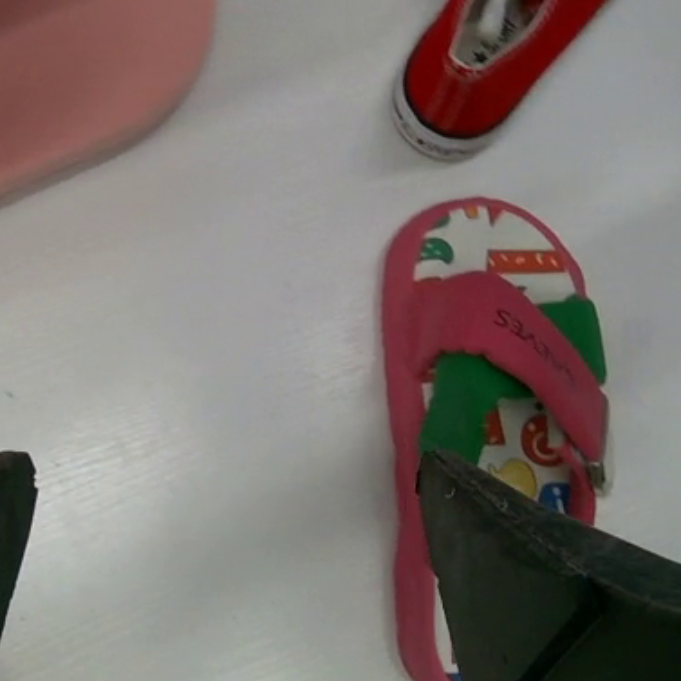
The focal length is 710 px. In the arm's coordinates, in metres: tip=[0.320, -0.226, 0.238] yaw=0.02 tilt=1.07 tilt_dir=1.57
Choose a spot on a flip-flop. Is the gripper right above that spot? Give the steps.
Flip-flop: pixel (490, 317)
Where the gripper would land: (222, 495)
Error right in the picture ≈ 0.111 m
Error up in the picture ≈ 0.071 m
Picture right, in the arm's axes = (cos(yaw), sin(yaw)) = (cos(0.02), sin(0.02)) = (1.000, 0.020)
Picture up, in the arm's axes = (-sin(yaw), cos(yaw)) = (-0.020, 1.000)
Move = error right × picture right + error up × picture up = 0.111 × (1.000, 0.020) + 0.071 × (-0.020, 1.000) = (0.110, 0.073) m
New position = tip + move = (0.320, -0.226) + (0.110, 0.073) = (0.430, -0.153) m
Length of the move = √(0.110² + 0.073²) = 0.132 m
Lined up (within 0.02 m)? 0.132 ≥ 0.02, so no
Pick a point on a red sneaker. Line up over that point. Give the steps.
Red sneaker: pixel (522, 0)
Where the gripper would land: (222, 495)
Error right in the picture ≈ 0.150 m
Error up in the picture ≈ 0.244 m
Picture right, in the arm's axes = (cos(yaw), sin(yaw)) = (cos(0.02), sin(0.02)) = (1.000, 0.020)
Picture up, in the arm's axes = (-sin(yaw), cos(yaw)) = (-0.020, 1.000)
Move = error right × picture right + error up × picture up = 0.150 × (1.000, 0.020) + 0.244 × (-0.020, 1.000) = (0.145, 0.247) m
New position = tip + move = (0.320, -0.226) + (0.145, 0.247) = (0.465, 0.021) m
Length of the move = √(0.145² + 0.247²) = 0.286 m
Already lined up (within 0.02 m)? 0.286 ≥ 0.02, so no
